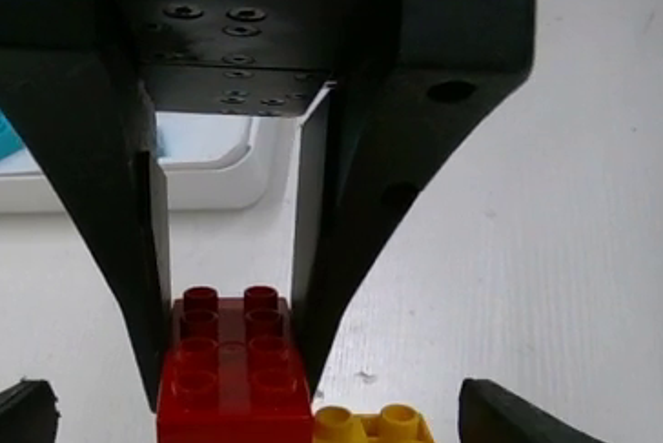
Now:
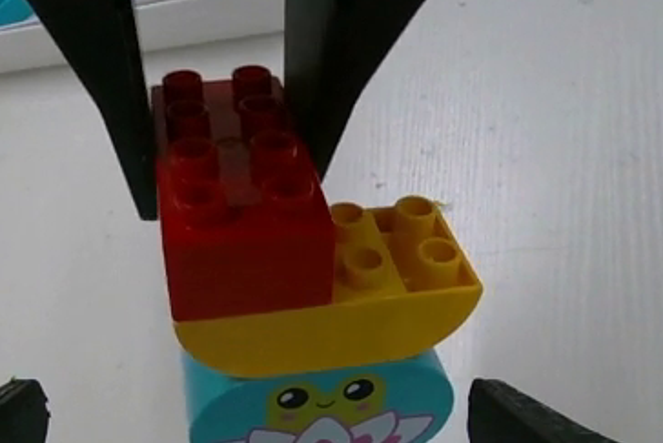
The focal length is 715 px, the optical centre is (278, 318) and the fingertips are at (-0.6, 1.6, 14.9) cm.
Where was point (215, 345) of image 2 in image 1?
out of view
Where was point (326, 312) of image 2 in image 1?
out of view
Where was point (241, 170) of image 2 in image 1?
[239, 368]
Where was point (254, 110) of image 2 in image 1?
[256, 319]
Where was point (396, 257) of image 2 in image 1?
out of view
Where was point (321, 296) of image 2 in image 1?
out of view
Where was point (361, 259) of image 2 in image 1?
out of view
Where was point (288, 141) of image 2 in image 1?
[282, 345]
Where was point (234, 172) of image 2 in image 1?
[233, 369]
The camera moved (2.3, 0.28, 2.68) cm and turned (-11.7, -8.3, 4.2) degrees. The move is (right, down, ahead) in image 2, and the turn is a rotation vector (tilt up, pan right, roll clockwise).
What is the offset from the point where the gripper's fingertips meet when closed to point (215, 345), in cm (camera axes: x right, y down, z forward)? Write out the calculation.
In image 1: out of view, so can't triangulate
Depth by eye ~ 14.4 cm
Right of the camera = (x - centre x) * depth / focal length = (215 - 278) * 14.4 / 715 = -1.3 cm
Down from the camera = (y - centre y) * depth / focal length = (345 - 318) * 14.4 / 715 = 0.5 cm
Offset = (right, down, depth) - fingertips = (-1.3, 0.5, 14.4) - (-0.6, 1.6, 14.9) = (-0.7, -1.1, -0.5) cm
Would the fingertips close on that exact spot? maybe
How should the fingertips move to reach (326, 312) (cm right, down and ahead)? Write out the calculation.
In image 1: out of view, so can't triangulate
Depth by eye ~ 14.2 cm
Right of the camera = (x - centre x) * depth / focal length = (326 - 278) * 14.2 / 715 = 1.0 cm
Down from the camera = (y - centre y) * depth / focal length = (312 - 318) * 14.2 / 715 = -0.1 cm
Offset = (right, down, depth) - fingertips = (1.0, -0.1, 14.2) - (-0.6, 1.6, 14.9) = (1.6, -1.7, -0.7) cm
Would the fingertips close on that exact spot? maybe
